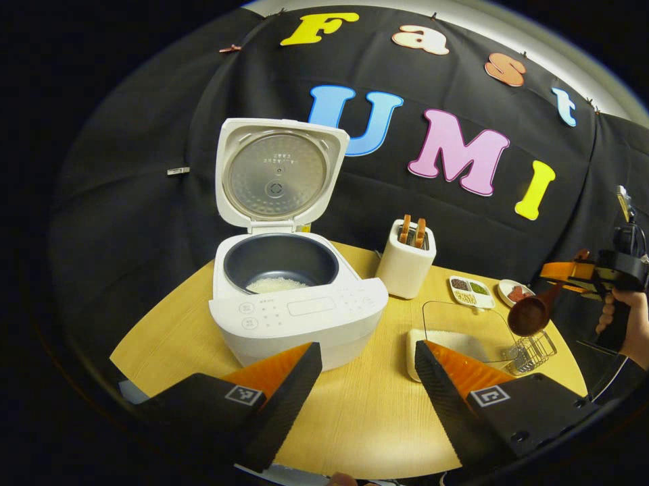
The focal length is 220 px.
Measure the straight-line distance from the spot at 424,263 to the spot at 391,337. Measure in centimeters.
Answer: 21.1
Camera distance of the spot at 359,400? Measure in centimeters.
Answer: 26.2
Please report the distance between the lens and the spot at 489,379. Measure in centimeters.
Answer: 6.3
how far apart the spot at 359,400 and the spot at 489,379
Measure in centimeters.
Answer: 29.5
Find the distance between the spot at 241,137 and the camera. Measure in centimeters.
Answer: 30.9
